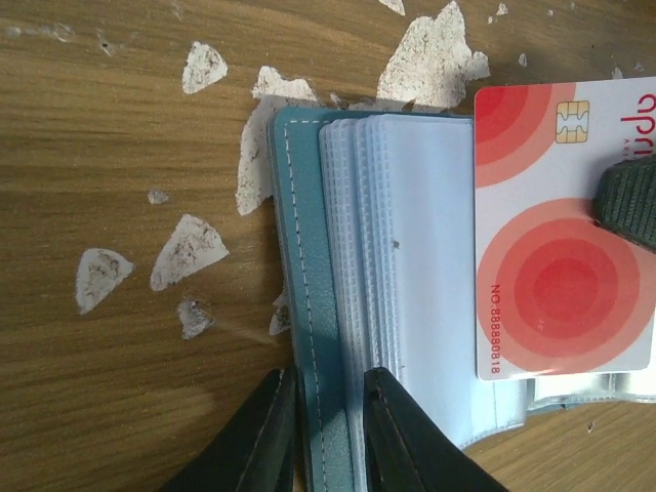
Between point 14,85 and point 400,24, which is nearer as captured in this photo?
point 14,85

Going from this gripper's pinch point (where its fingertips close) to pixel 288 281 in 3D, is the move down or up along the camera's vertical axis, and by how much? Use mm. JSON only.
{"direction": "up", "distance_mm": 27}

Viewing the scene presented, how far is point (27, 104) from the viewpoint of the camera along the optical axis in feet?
0.226

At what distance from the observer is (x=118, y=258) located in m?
0.078

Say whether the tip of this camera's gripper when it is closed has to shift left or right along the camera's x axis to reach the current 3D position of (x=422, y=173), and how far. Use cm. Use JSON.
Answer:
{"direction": "right", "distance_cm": 2.3}

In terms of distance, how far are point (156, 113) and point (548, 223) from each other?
0.105m

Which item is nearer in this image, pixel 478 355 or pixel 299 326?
pixel 299 326

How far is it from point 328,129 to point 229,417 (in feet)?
0.226

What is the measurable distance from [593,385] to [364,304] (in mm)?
92

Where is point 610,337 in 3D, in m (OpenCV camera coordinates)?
(0.085, 0.026, 0.119)

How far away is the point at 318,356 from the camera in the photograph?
93 millimetres

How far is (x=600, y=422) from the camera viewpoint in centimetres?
18.3

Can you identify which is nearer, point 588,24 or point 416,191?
point 416,191

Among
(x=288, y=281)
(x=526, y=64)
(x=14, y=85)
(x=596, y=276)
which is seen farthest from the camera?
(x=526, y=64)

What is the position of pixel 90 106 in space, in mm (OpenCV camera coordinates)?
(-44, -27, 74)

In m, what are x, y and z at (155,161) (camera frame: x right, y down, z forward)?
(-0.034, -0.018, 0.080)

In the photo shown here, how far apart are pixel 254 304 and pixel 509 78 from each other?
113 mm

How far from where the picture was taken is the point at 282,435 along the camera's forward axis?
81 millimetres

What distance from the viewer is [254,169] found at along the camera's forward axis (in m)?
0.091

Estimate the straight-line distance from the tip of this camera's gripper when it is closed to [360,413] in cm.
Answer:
0.9

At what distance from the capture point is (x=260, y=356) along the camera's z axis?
3.72 inches

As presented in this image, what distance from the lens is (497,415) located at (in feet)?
0.410

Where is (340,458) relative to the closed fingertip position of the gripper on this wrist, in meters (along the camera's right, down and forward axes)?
(0.003, 0.017, 0.002)

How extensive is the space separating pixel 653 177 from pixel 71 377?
0.143 m

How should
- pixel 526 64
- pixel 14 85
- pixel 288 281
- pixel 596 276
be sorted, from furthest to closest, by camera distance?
pixel 526 64 > pixel 596 276 > pixel 288 281 > pixel 14 85

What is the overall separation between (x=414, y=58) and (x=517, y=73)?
4.7cm

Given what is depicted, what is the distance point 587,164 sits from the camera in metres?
0.111
